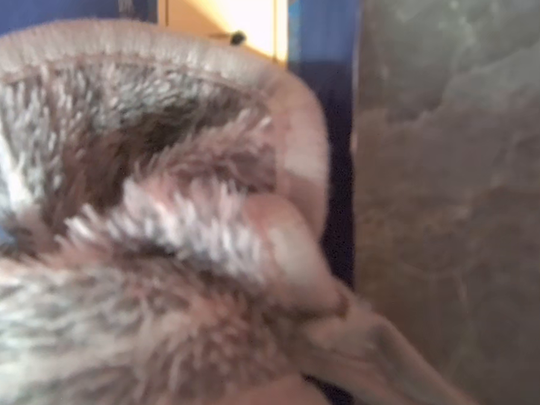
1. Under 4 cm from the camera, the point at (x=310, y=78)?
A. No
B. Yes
A
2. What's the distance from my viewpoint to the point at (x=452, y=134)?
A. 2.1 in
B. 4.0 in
B
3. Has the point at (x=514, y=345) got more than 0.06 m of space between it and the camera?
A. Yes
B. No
A
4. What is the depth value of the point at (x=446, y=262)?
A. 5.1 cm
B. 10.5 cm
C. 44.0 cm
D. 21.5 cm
B
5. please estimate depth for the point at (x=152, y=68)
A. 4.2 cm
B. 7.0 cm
B
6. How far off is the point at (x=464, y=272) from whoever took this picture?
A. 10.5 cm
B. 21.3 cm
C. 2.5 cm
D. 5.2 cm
A
